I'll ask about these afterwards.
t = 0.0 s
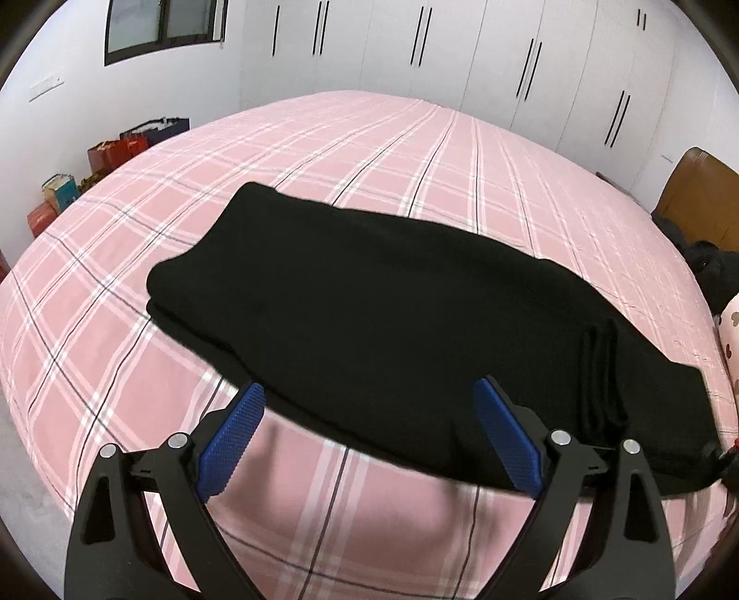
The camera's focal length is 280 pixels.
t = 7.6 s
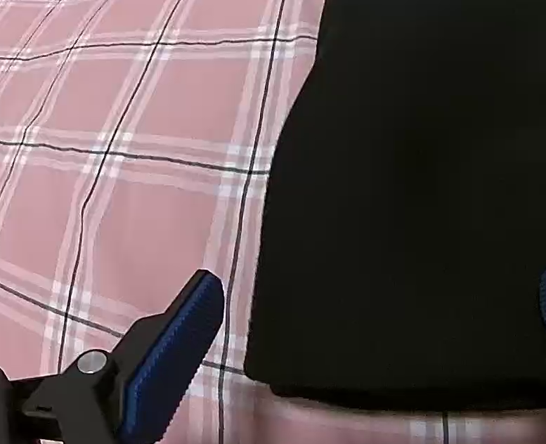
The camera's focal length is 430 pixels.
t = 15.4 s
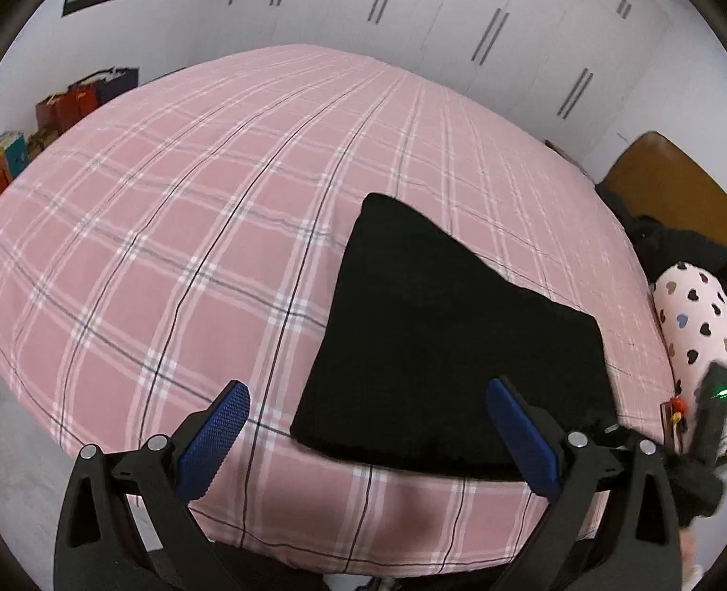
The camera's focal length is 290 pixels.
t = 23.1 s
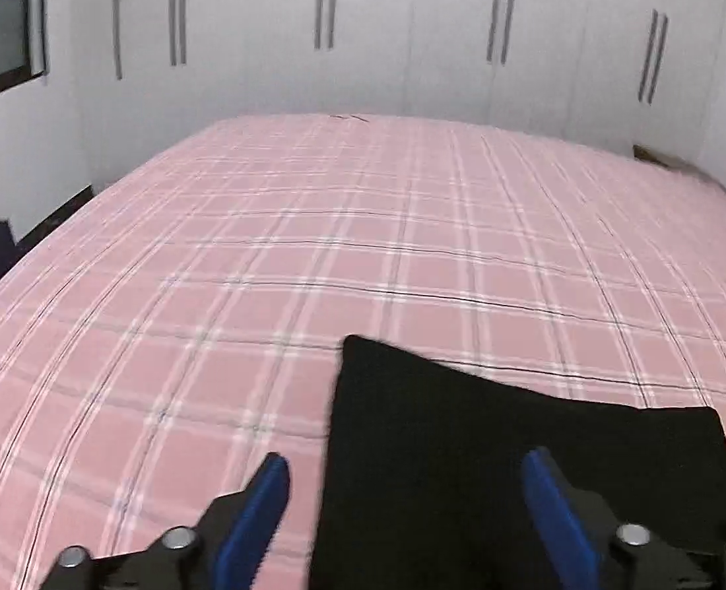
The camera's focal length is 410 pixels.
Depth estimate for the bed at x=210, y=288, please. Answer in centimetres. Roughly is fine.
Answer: 44 centimetres
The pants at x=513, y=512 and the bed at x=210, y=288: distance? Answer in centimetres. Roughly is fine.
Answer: 38 centimetres
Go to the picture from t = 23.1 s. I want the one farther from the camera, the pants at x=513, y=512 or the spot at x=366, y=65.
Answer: the spot at x=366, y=65
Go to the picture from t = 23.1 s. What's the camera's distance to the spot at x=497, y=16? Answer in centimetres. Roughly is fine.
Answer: 146 centimetres
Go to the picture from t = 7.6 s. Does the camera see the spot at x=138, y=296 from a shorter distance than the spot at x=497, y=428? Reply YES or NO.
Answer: NO
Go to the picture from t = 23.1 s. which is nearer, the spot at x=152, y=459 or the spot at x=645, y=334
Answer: the spot at x=152, y=459
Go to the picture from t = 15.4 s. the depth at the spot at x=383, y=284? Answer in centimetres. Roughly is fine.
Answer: 26 centimetres
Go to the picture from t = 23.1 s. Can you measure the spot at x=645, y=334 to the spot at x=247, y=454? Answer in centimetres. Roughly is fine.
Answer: 45 centimetres
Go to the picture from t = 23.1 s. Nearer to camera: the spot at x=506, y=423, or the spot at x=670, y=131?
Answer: the spot at x=506, y=423
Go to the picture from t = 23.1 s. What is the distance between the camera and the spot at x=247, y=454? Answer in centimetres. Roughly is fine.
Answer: 28 centimetres
